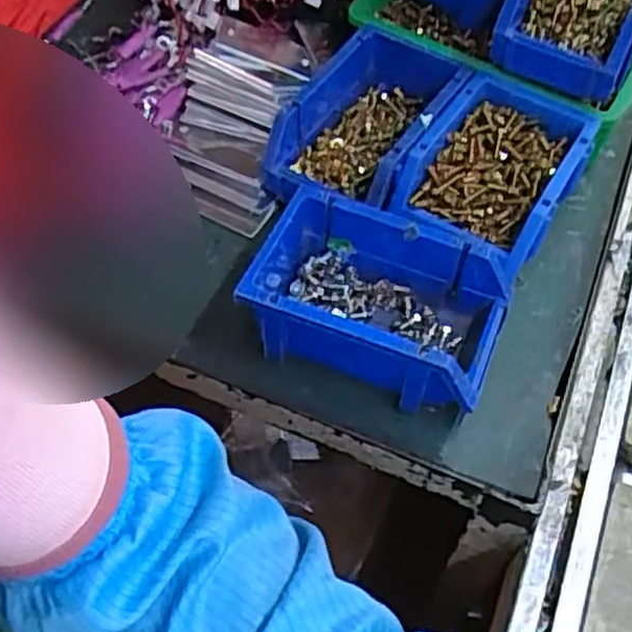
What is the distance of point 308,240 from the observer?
21.04 inches

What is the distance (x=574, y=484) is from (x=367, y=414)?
150 mm

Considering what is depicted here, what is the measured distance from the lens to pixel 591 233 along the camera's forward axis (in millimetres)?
599

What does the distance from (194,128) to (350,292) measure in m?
0.196

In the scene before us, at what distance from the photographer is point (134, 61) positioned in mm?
649

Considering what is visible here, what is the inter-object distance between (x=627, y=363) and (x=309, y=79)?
34.8cm

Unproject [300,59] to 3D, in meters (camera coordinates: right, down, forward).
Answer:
(-0.013, -0.226, 0.653)

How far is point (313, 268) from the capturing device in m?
0.524

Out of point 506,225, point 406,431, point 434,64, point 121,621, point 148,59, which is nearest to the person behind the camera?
point 121,621

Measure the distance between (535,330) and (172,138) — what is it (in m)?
0.317

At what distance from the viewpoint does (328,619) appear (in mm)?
325

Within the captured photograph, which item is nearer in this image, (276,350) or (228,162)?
(276,350)

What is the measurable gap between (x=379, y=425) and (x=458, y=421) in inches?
2.07

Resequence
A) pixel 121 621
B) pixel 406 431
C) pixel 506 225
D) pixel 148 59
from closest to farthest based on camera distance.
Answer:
pixel 121 621 < pixel 406 431 < pixel 506 225 < pixel 148 59

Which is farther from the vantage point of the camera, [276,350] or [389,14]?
[389,14]

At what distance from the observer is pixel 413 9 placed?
66.0 cm

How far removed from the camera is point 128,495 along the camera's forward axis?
1.055ft

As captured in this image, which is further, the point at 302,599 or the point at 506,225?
the point at 506,225

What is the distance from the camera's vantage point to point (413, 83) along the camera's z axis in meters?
0.618

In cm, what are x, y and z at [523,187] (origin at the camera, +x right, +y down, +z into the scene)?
(15.6, -9.6, 54.4)

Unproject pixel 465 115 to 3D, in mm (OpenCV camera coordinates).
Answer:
(118, -158, 574)

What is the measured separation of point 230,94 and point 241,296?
21.6 centimetres

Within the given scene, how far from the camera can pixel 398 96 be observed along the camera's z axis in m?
0.633
